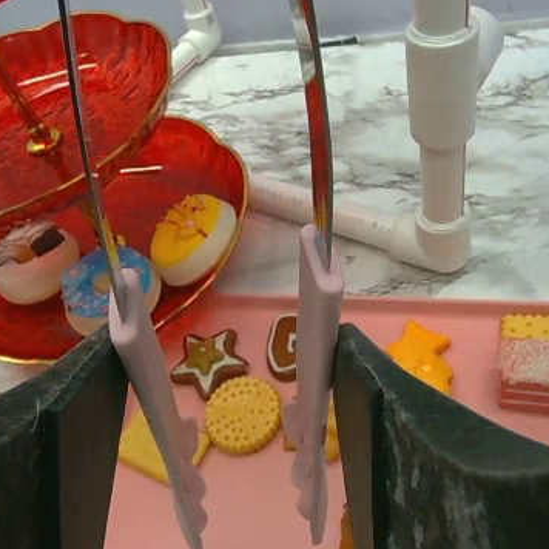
<question>What distance separates the cookie seen at (242, 414) from the pink tray seen at (477, 358)? Answer in a sentence.</question>
<answer>The segment joining the cookie seen at (242, 414) and the pink tray seen at (477, 358) has a length of 14.2 cm.</answer>
<question>Would the cookie seen at (242, 414) make it through a 3 cm-wide passage?</question>
<answer>No</answer>
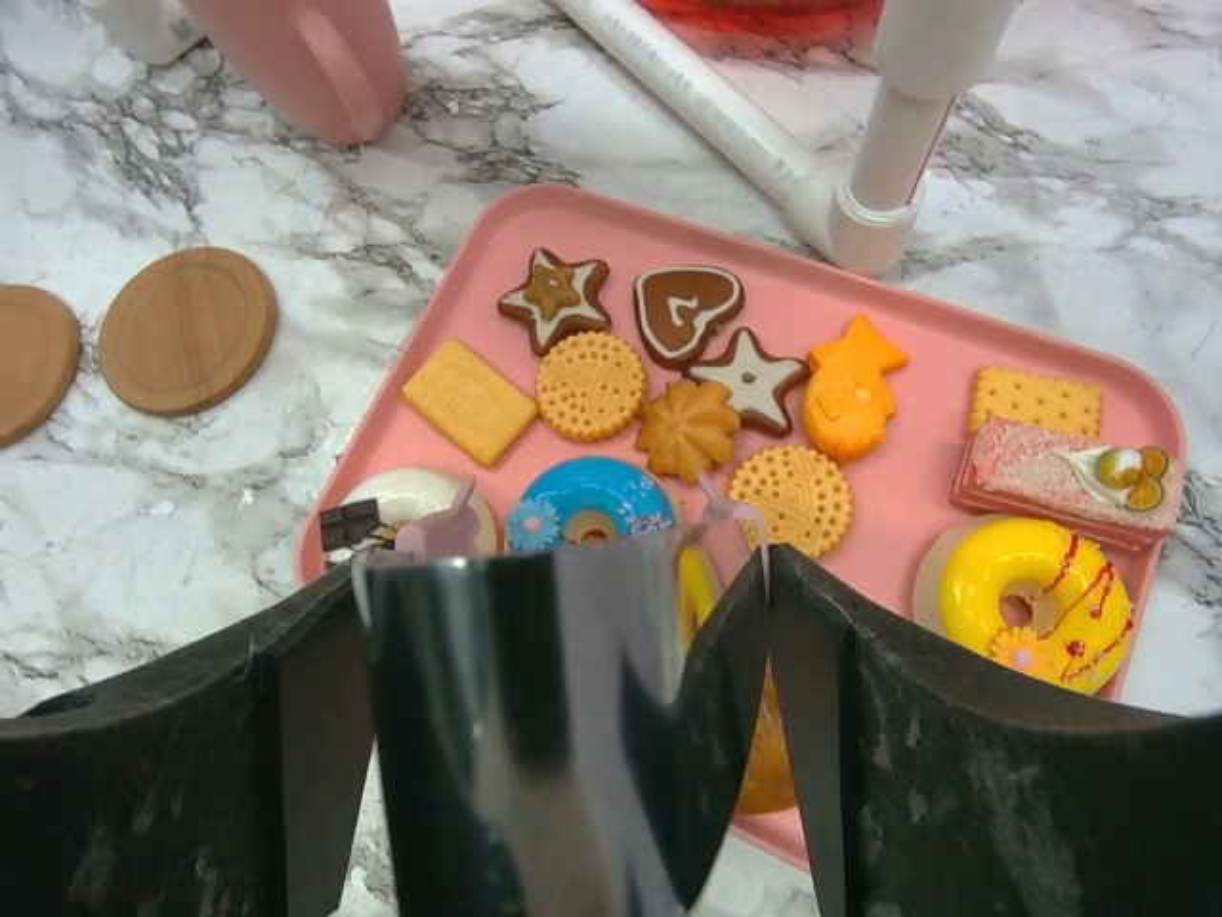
<question>What distance separates the pastries seen at (590, 384) from the pink tray seen at (571, 214)? Answer in a sentence.</question>
<answer>The segment joining the pastries seen at (590, 384) and the pink tray seen at (571, 214) has a length of 9.3 cm.</answer>
<question>Would the pastries seen at (590, 384) make it through a 11 cm-wide passage?</question>
<answer>Yes</answer>
